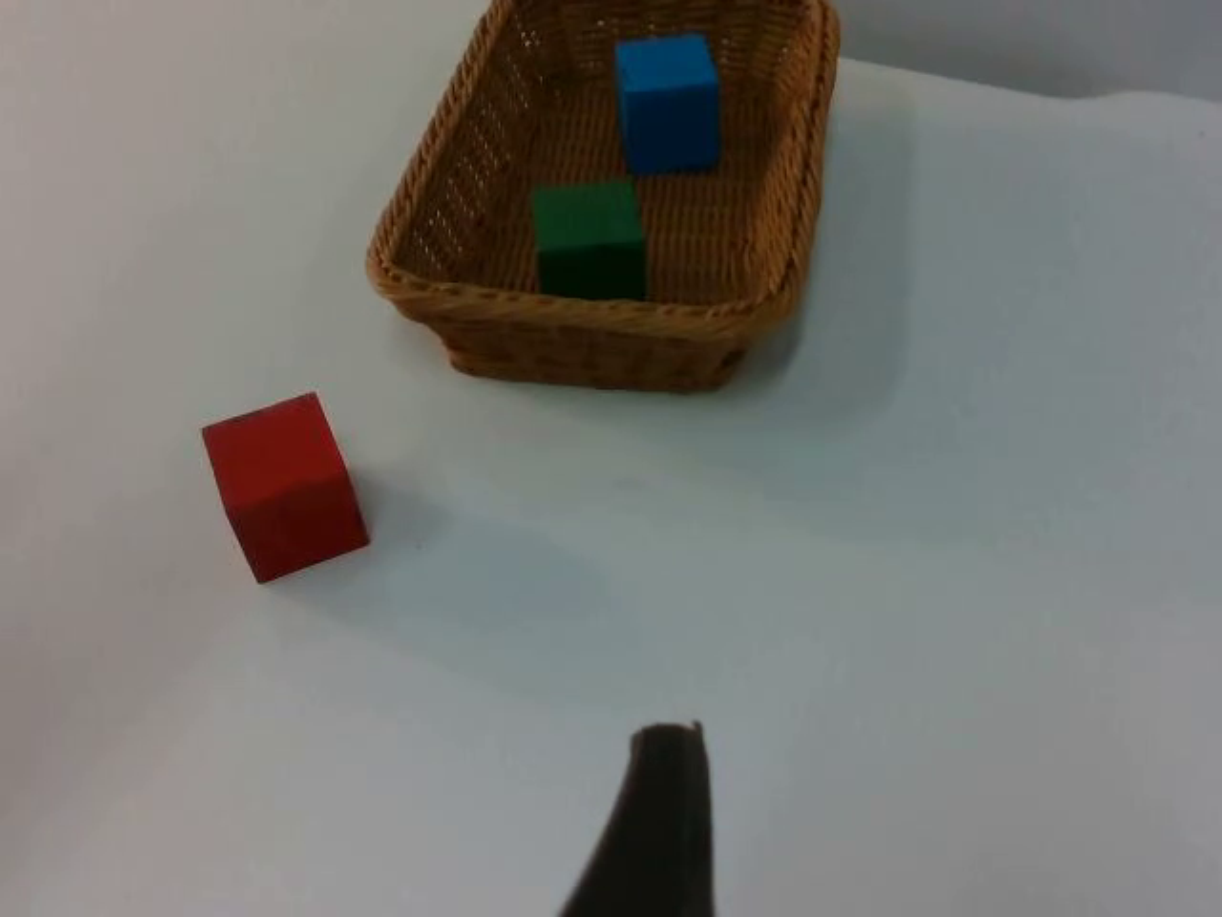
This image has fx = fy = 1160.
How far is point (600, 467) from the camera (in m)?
0.52
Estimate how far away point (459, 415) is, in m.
0.54
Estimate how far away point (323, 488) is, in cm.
46.2
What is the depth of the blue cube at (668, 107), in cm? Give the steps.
Actual size: about 6.8 cm
Edge pixels: (662, 38), (675, 170)
Apparent size = sqrt((675 - 662)^2 + (170 - 38)^2) = 133 px
Depth = focal length * actual size / apparent size = 1160 * 6.8 / 133 = 59.3 cm
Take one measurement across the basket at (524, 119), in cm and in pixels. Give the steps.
Actual size: about 19.6 cm
Edge pixels: (407, 168), (818, 203)
Apparent size = sqrt((818 - 407)^2 + (203 - 168)^2) = 412 px
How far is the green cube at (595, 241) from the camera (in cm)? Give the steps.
Actual size: about 4.7 cm
Edge pixels: (537, 247), (641, 238)
Apparent size = sqrt((641 - 537)^2 + (247 - 238)^2) = 104 px
Depth = focal length * actual size / apparent size = 1160 * 4.7 / 104 = 52.4 cm
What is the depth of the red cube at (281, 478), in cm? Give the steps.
Actual size: about 6.6 cm
Edge pixels: (257, 412), (312, 563)
Apparent size = sqrt((312 - 257)^2 + (563 - 412)^2) = 161 px
Depth = focal length * actual size / apparent size = 1160 * 6.6 / 161 = 47.6 cm
